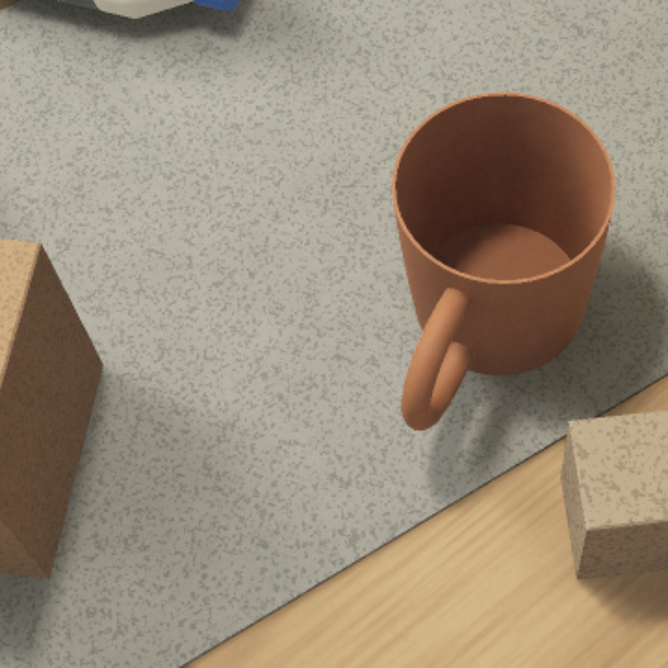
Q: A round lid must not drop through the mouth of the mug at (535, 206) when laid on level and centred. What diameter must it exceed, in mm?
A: 72
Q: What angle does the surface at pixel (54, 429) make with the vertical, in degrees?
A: 0
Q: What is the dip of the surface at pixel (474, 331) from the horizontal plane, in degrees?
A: 86
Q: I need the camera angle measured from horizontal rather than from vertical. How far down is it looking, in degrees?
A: 63
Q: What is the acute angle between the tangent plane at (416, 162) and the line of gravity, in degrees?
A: 2
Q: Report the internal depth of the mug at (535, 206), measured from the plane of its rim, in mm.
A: 80
